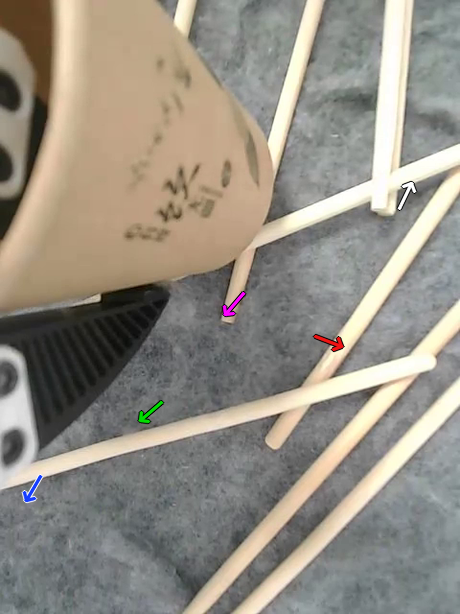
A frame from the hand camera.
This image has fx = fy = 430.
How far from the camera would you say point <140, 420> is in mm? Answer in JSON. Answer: {"estimate_mm": 148}
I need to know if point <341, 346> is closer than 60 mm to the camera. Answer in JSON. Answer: {"estimate": false}
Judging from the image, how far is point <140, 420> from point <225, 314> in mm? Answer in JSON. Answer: {"estimate_mm": 47}
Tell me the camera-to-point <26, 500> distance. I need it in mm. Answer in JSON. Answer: {"estimate_mm": 151}
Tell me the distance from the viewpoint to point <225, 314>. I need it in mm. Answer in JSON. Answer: {"estimate_mm": 145}
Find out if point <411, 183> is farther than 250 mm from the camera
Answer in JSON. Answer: {"estimate": false}
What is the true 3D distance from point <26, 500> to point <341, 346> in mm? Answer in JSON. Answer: {"estimate_mm": 121}
